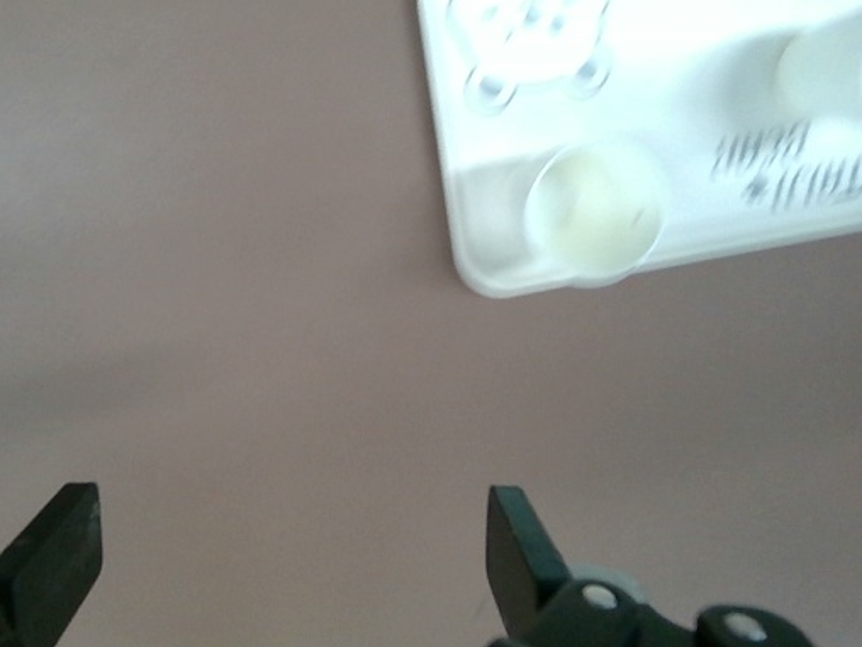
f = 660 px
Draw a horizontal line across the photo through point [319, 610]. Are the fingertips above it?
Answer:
yes
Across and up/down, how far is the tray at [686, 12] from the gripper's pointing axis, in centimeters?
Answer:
23.2 to the right; 20.3 up
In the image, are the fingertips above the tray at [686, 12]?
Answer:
no
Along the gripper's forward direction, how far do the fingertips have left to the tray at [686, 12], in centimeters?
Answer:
26.6
